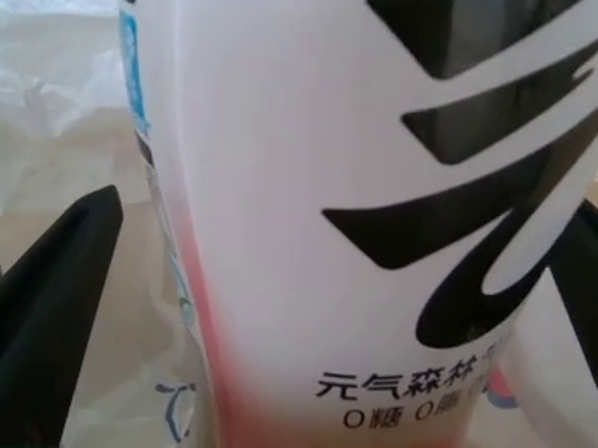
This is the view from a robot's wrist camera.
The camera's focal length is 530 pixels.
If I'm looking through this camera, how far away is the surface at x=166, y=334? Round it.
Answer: 21 cm
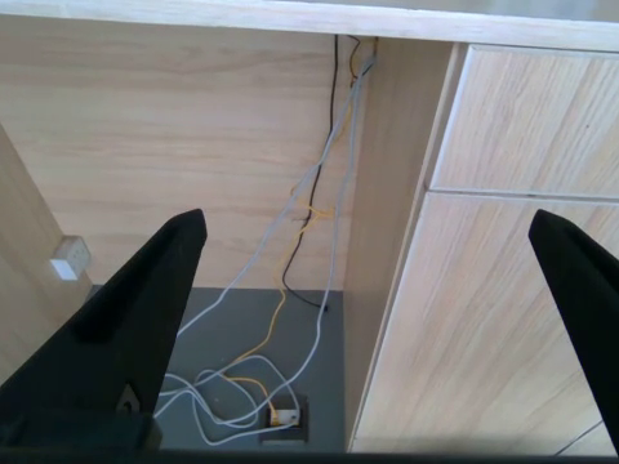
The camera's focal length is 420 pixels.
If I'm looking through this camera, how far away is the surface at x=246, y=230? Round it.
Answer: 119 cm
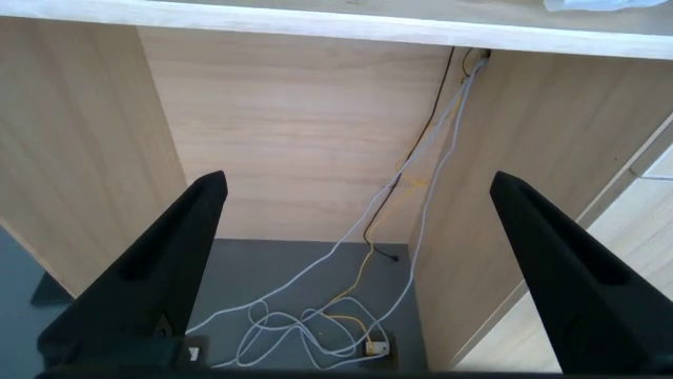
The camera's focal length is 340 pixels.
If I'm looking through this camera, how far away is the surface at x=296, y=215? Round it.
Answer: 126 cm
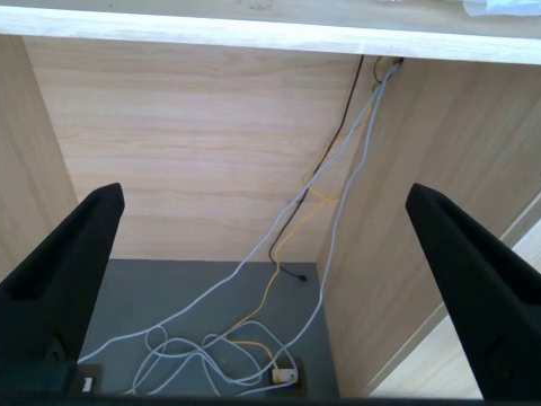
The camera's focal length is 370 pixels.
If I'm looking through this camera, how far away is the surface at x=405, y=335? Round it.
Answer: 78 cm
